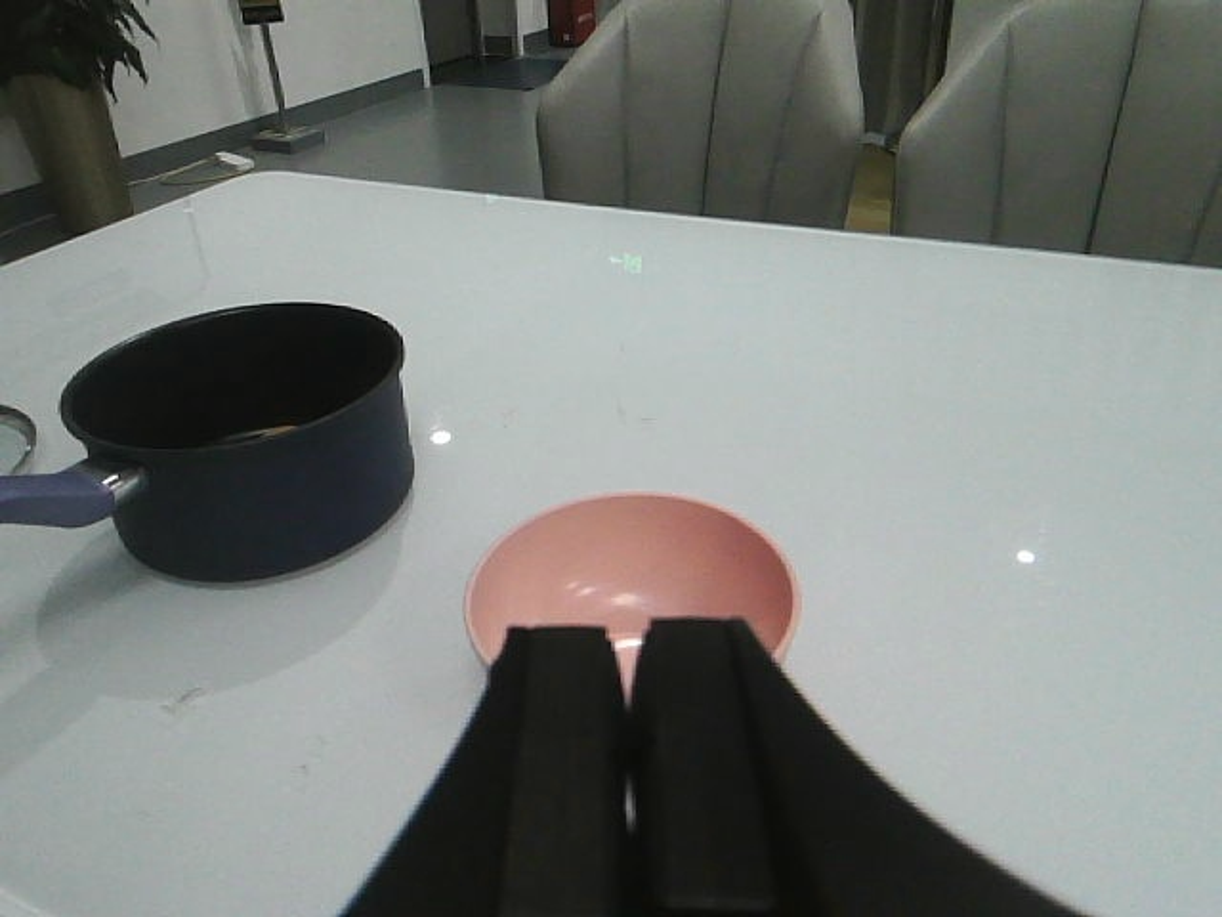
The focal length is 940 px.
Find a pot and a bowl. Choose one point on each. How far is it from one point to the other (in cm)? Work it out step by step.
Pot: at (260, 392), depth: about 58.9 cm
Bowl: at (617, 562), depth: about 43.9 cm
Offset in the image plane: about 23.7 cm
Depth offset = 58.9 - 43.9 = 15.0 cm
Total distance = sqrt(offset in the image plane^2 + depth offset^2) = sqrt(23.7^2 + 15.0^2) = 28.0 cm
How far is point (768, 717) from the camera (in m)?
0.089
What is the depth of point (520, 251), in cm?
88.6
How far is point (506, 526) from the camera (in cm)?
51.3
